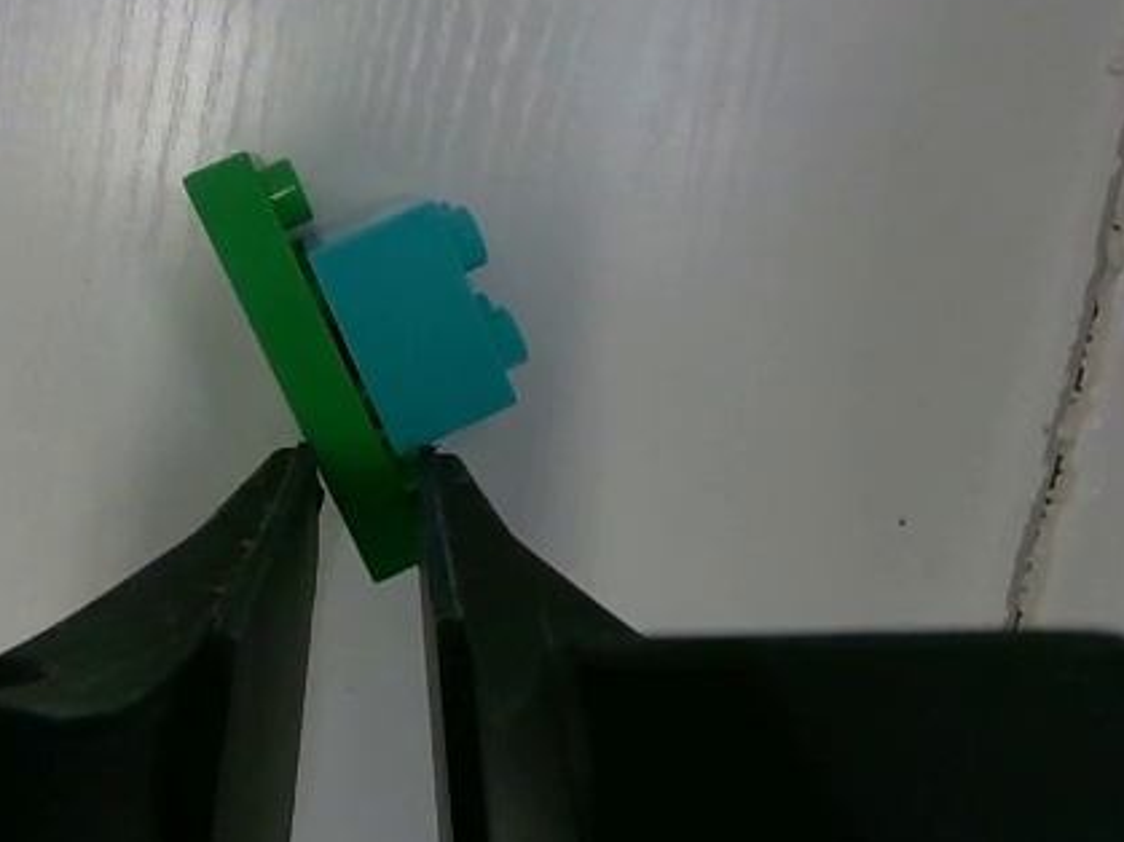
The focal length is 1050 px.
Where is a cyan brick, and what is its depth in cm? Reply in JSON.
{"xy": [417, 323], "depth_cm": 14.4}
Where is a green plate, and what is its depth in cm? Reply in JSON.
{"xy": [264, 296], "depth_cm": 14.7}
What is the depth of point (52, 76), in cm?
16.3
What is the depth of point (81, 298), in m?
0.17
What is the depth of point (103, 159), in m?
0.17
